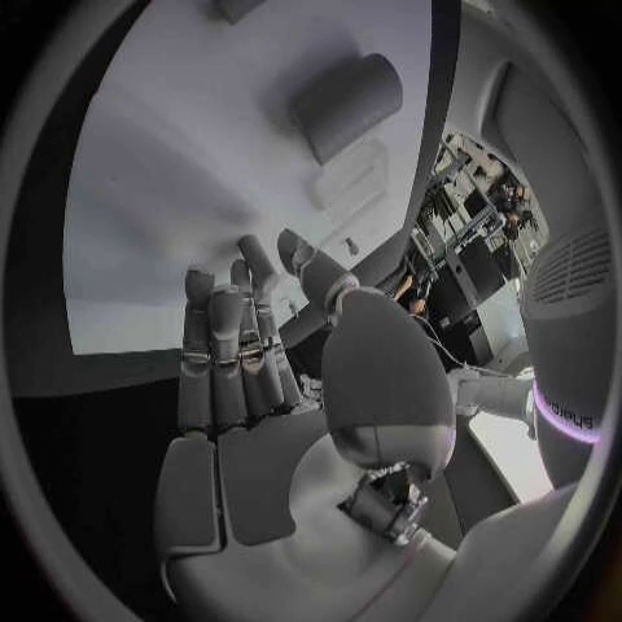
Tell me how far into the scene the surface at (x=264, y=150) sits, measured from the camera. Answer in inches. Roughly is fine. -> 3 inches
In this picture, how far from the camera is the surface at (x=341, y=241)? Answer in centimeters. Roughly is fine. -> 24 centimeters
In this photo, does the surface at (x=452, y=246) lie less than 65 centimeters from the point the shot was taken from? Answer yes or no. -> no
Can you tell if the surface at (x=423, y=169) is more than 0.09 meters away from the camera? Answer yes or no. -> yes
